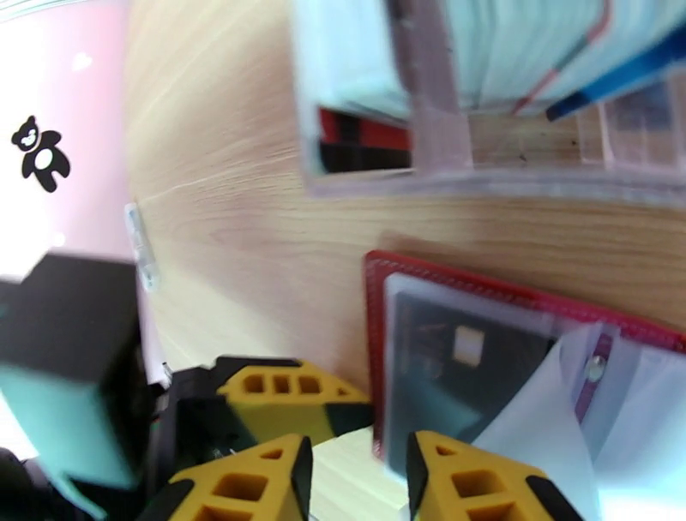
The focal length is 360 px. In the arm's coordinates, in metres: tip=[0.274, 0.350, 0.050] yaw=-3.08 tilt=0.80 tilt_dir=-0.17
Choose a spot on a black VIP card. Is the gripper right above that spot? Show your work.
Black VIP card: pixel (458, 364)
Where the gripper would land: (434, 394)
Error right in the image ≈ 0.007 m
Error up in the image ≈ 0.016 m
Image right, in the arm's axes = (cos(yaw), sin(yaw)) = (cos(-3.08), sin(-3.08)) = (-0.998, -0.062)
Image up, in the arm's axes = (-sin(yaw), cos(yaw)) = (0.062, -0.998)
Move = error right * image right + error up * image up = 0.007 * (-0.998, -0.062) + 0.016 * (0.062, -0.998) = (-0.006, -0.016) m
Goal = tip + move = (0.274, 0.350) + (-0.006, -0.016) = (0.268, 0.334) m
Length of the move = sqrt((-0.006)^2 + (-0.016)^2) = 0.017 m
Lined up (within 0.02 m)? 0.017 < 0.02, so yes
